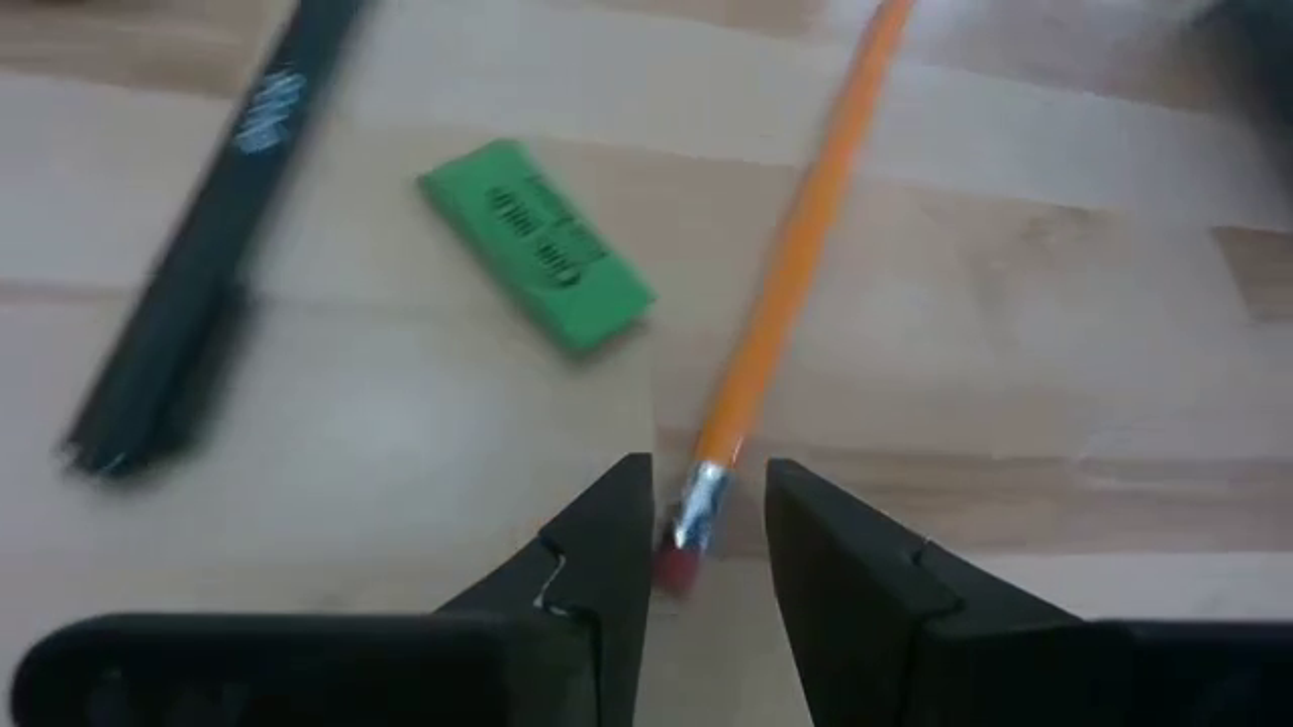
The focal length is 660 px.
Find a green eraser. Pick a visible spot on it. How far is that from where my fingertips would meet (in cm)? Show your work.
Where the fingertips would meet: pixel (710, 478), depth ≈ 10.9 cm
Green eraser: pixel (538, 241), depth ≈ 11.2 cm
Forward = object depth - fingertip depth = 11.2 - 10.9 = 0.3 cm
Right of the fingertips ≈ -2.9 cm
Down from the fingertips ≈ -4.0 cm
Total distance = √(forward² + right² + down²) = √(0.3² + (-2.9)² + (-4.0)²) = 4.9 cm
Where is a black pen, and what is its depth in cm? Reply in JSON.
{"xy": [213, 223], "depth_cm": 10.1}
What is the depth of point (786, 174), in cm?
13.9
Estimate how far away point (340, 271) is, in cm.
10.7
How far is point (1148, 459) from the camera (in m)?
0.132
